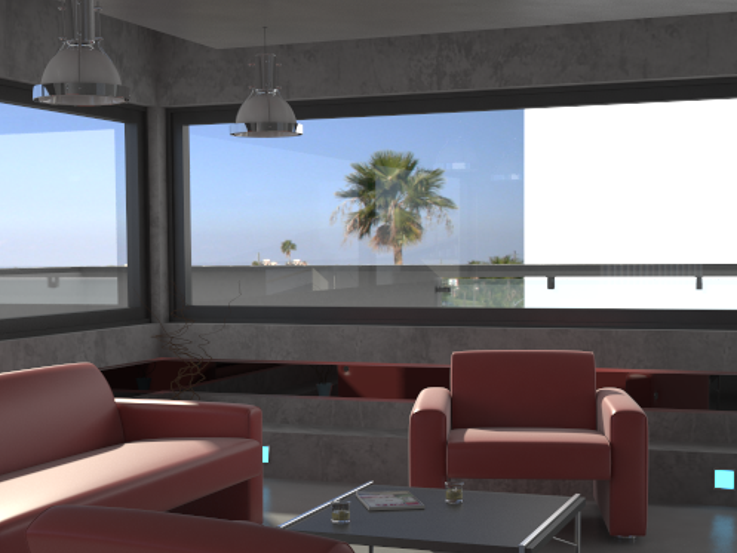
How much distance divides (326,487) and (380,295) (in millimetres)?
1385

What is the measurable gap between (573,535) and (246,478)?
1.69 m

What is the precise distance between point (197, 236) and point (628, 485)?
3.89m

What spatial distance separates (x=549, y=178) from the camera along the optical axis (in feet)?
27.4

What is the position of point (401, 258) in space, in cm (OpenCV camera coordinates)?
(21, -11, 868)

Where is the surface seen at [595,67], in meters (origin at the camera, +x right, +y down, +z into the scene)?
(1.37, -1.26, 8.04)

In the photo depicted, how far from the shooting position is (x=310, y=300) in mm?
8912

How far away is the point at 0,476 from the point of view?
5.67 metres

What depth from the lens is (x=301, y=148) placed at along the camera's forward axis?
8908 millimetres

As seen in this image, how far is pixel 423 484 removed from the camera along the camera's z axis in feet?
21.6

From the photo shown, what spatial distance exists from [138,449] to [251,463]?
0.57 meters

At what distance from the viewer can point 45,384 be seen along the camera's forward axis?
6394mm

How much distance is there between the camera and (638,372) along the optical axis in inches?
314

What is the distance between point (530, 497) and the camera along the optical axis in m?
5.51

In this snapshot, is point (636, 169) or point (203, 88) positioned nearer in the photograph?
point (636, 169)

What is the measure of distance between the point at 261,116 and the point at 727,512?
3.34m

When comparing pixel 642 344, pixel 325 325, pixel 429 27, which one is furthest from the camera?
pixel 325 325

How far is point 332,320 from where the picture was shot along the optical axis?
878 centimetres

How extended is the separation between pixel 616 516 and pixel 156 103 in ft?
14.5

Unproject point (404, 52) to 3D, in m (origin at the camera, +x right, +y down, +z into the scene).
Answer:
(0.22, -1.42, 8.45)

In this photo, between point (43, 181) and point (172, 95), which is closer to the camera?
point (43, 181)

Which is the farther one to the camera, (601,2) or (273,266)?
(273,266)

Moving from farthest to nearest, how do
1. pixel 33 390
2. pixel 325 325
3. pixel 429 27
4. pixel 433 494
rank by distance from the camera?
pixel 325 325, pixel 429 27, pixel 33 390, pixel 433 494
